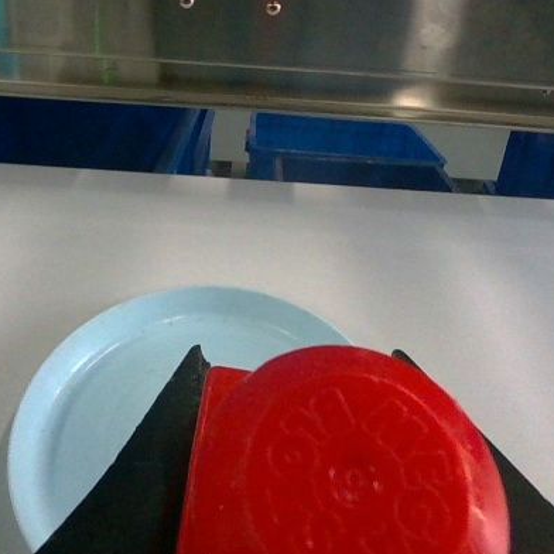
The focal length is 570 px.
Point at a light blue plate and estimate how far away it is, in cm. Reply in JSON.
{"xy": [109, 410], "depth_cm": 29.3}
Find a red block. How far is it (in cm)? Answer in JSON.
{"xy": [348, 465], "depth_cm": 6.2}
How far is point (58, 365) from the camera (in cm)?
29.7
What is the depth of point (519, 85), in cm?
40.2
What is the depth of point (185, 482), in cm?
6.4
